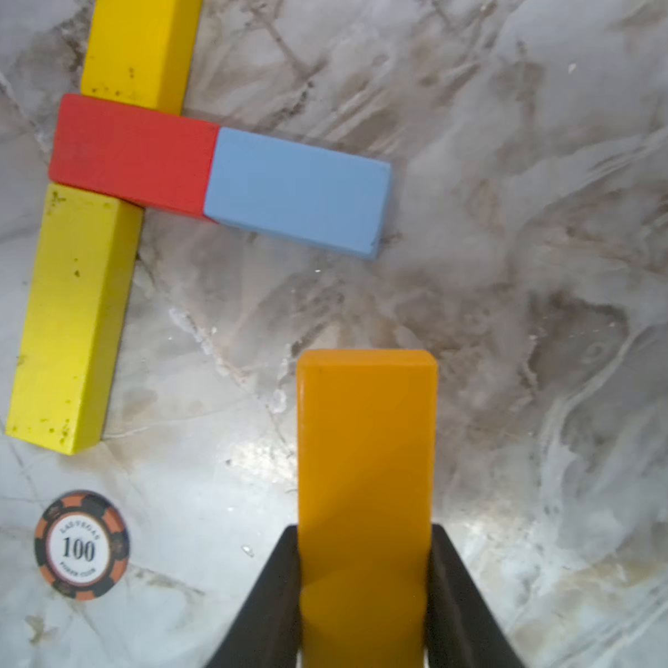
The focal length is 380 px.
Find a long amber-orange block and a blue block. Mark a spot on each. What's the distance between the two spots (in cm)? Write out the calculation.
Long amber-orange block: pixel (367, 393), depth ≈ 7.6 cm
Blue block: pixel (303, 193), depth ≈ 12.4 cm
Difference in the image plane ≈ 5.8 cm
Depth difference = 12.4 − 7.6 = 4.8 cm
Total distance = √(difference in the image plane² + depth difference²) = √(5.8² + 4.8²) = 7.5 cm
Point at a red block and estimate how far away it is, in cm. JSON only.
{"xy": [136, 154], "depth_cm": 12.9}
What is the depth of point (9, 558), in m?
0.156
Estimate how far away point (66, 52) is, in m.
0.147
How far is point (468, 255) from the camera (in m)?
0.133
